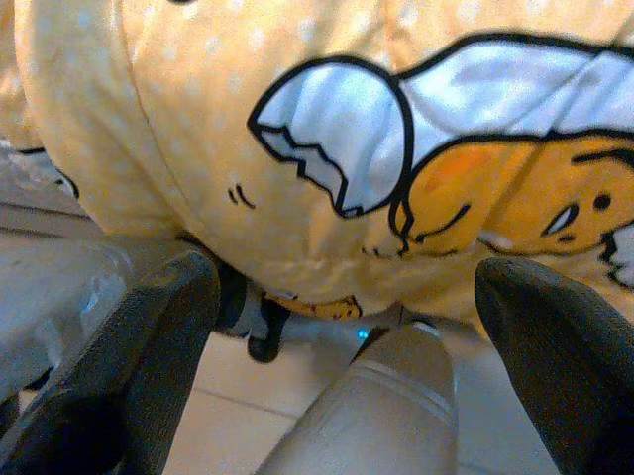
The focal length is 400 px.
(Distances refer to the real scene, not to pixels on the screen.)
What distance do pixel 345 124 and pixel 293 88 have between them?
0.033 m

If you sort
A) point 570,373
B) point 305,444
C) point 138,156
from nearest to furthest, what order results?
point 570,373, point 305,444, point 138,156

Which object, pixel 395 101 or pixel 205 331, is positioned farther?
pixel 395 101

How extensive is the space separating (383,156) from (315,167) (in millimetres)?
42

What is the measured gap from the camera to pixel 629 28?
0.160 metres

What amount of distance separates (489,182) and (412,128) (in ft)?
0.171

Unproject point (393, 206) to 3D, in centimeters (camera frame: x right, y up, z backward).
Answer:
(4.8, 1.7, -24.9)

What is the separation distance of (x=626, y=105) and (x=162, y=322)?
204mm

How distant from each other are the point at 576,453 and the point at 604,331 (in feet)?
0.074

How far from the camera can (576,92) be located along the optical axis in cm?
17.5

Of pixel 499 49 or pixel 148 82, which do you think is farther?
pixel 148 82

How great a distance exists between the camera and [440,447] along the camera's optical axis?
189mm

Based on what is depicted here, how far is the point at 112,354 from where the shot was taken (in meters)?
0.063

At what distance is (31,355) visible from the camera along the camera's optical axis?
0.717ft

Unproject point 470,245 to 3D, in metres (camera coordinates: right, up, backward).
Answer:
(0.105, -0.008, -0.273)

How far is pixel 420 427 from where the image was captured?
0.627 feet

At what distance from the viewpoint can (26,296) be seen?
9.04 inches

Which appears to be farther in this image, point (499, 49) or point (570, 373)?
point (499, 49)

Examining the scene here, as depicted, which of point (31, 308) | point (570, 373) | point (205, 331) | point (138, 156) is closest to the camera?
point (570, 373)

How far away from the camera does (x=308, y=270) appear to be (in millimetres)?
358

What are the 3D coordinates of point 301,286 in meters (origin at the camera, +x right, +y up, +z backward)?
(-0.016, -0.052, -0.394)

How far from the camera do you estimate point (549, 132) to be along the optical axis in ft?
0.620

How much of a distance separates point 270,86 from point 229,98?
26 mm
